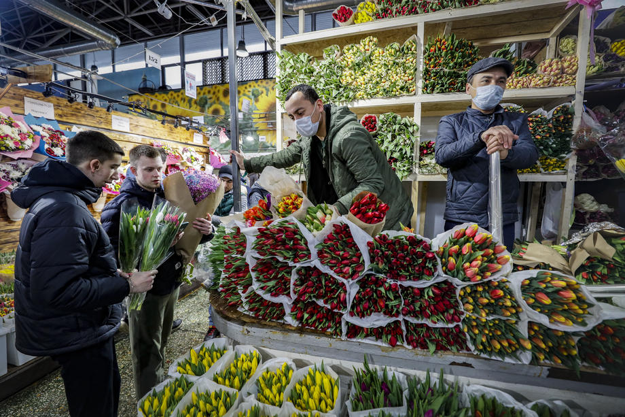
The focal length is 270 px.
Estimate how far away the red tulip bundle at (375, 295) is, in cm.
96.8
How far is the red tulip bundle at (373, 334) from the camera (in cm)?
99.5
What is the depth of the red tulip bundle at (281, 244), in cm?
105.5
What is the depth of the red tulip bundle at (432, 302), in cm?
91.7
